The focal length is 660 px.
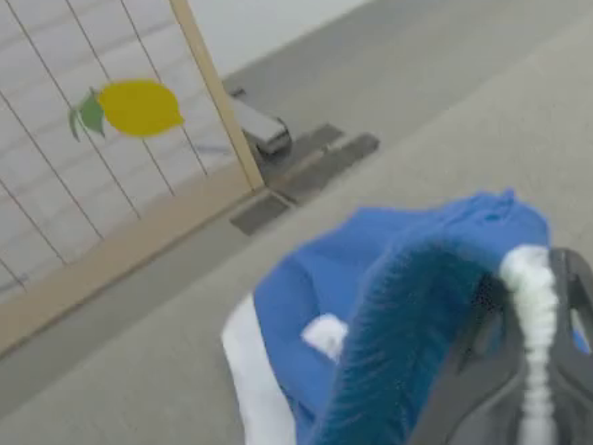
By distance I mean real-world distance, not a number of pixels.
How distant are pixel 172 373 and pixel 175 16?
566 millimetres

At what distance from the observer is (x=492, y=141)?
0.433 metres

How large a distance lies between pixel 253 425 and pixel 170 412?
46mm

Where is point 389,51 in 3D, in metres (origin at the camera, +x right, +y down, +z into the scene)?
(0.166, -0.318, 1.222)

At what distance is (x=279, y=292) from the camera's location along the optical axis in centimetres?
35.3

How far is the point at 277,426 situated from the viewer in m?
0.311

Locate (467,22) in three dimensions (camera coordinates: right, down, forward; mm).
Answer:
(319, -392, 1237)

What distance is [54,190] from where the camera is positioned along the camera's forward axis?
2.805 ft

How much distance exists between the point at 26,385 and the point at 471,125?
2.124 feet

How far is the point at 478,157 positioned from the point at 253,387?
206 millimetres

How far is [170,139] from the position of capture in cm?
90.6

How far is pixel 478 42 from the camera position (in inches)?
46.59

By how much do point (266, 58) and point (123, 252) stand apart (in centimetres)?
50.1

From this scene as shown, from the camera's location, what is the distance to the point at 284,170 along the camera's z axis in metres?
1.047

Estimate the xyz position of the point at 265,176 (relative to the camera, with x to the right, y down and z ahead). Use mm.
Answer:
(-42, -70, 1047)

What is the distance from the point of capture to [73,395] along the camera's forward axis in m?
0.374

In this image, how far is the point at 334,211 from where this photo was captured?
0.429 m

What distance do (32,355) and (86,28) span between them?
39.6 centimetres
